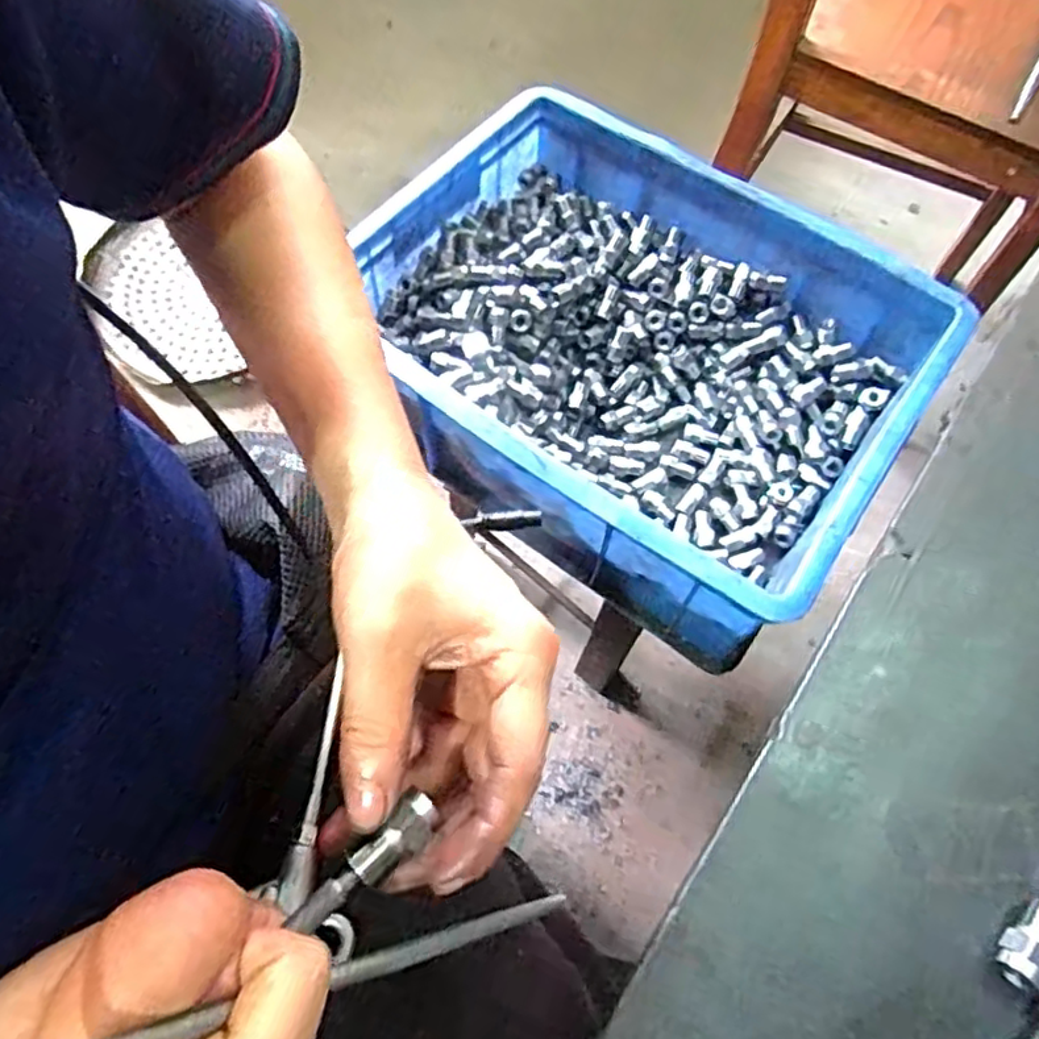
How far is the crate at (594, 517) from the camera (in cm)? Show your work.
Edge pixels: (363, 219), (865, 514)
Actual span ≈ 44.9 cm
Span in the image = √((865 - 363)² + (514 - 219)²) = 582 px
Focal length ≈ 760 px
Distance = focal length · actual span / span in the image = 760 · 44.9 / 582 = 58.6 cm
